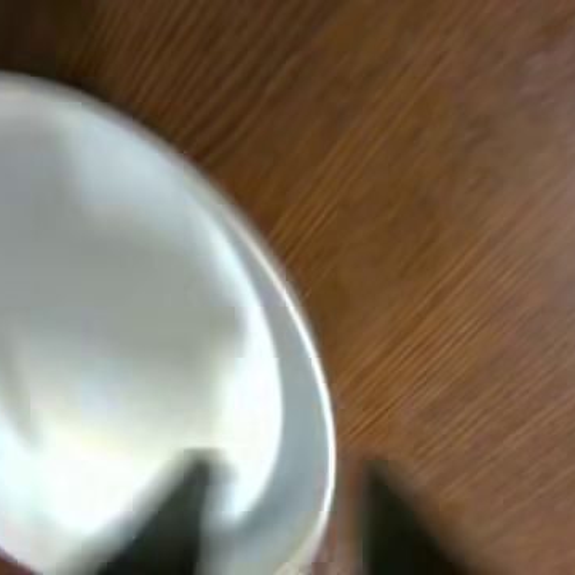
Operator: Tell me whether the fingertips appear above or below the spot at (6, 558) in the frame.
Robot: In the frame, the fingertips are above the spot at (6, 558).
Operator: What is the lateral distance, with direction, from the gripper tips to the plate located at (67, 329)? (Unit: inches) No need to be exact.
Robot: Compared with the fingertips, the plate located at (67, 329) sits off to the side by 3 in left.
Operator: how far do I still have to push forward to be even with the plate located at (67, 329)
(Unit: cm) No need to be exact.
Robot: For the fingertips to be even with the plate located at (67, 329), the arm must advance 11 cm.
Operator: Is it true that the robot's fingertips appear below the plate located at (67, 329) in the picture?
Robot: Yes.
